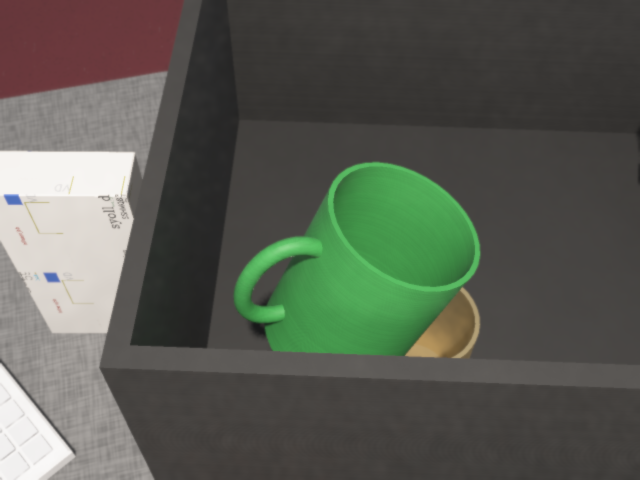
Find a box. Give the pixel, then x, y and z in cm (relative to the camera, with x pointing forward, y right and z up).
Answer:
(69,230), at (51.2, -16.9, 0.6)

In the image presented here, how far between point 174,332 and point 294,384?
5.33 inches

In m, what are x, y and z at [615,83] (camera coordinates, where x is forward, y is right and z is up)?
(0.712, 0.278, 0.147)

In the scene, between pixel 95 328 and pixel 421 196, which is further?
pixel 95 328

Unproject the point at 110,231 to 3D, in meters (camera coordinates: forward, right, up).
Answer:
(0.513, -0.142, 0.006)

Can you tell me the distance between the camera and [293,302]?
43.3 centimetres

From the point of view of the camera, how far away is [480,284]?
65.5cm

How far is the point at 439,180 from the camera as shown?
2.376 ft

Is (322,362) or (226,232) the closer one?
(322,362)

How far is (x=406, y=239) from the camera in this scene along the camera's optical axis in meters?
0.471

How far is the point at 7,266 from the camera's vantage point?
66.4 cm

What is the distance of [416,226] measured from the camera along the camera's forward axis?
462mm

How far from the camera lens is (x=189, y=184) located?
0.513 metres

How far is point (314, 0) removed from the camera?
2.134ft

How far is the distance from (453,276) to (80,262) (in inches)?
10.65

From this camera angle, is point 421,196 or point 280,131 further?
point 280,131

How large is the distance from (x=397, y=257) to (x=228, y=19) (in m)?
0.305

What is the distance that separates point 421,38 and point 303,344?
356mm
